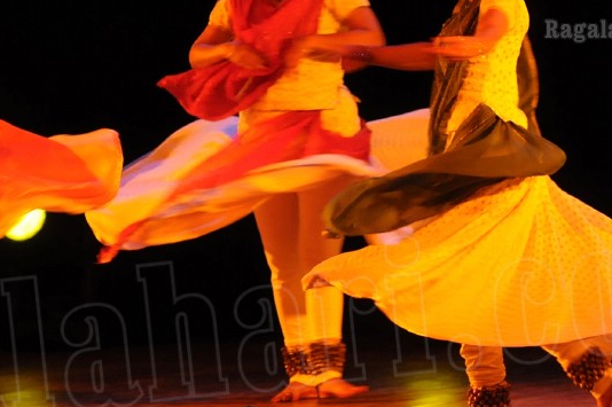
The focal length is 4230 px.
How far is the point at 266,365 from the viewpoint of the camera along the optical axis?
1714 centimetres

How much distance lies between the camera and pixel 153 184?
14783mm

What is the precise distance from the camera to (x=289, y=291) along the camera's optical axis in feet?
48.4

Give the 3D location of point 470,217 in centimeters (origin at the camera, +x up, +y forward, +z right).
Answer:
(-4, 1178, 46)

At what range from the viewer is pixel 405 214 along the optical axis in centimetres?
1196

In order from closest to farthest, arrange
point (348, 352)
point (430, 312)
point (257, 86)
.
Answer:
point (430, 312), point (257, 86), point (348, 352)

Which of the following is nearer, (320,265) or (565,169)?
(320,265)

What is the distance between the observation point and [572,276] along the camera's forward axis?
37.8 feet

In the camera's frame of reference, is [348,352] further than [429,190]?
Yes

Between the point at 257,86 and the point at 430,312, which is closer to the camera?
the point at 430,312

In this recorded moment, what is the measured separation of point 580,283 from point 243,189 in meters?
3.09

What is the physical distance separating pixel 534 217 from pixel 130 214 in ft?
10.6

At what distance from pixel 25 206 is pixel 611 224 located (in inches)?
67.3

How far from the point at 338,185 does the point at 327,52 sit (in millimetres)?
673

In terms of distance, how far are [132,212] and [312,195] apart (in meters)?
0.63

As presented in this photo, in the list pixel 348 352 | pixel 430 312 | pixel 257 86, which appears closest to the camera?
pixel 430 312

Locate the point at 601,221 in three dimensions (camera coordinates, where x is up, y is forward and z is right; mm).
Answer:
(-52, 11913, 830)

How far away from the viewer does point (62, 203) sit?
12.7 m

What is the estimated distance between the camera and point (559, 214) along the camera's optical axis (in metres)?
11.8

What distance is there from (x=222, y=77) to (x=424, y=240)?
9.73ft

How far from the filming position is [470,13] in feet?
39.2

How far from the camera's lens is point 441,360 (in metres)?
17.2

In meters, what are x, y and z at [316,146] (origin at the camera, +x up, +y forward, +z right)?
(0.20, 14.50, 0.04)
